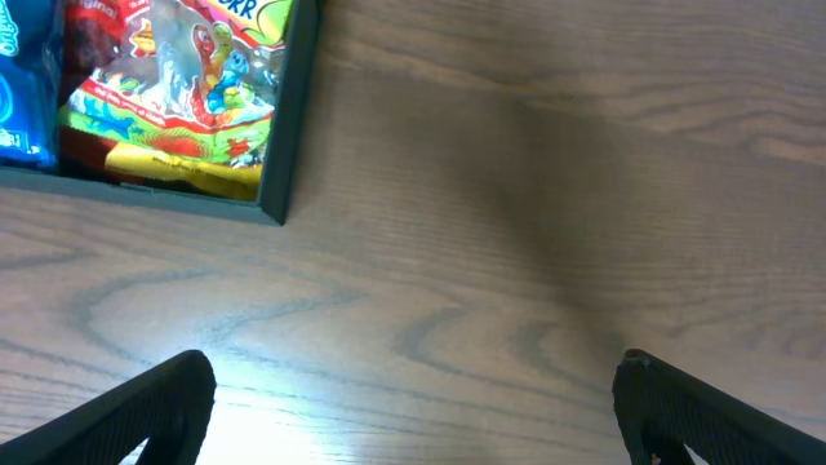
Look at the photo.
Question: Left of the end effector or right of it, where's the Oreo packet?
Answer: Left

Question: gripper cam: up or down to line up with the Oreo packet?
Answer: Up

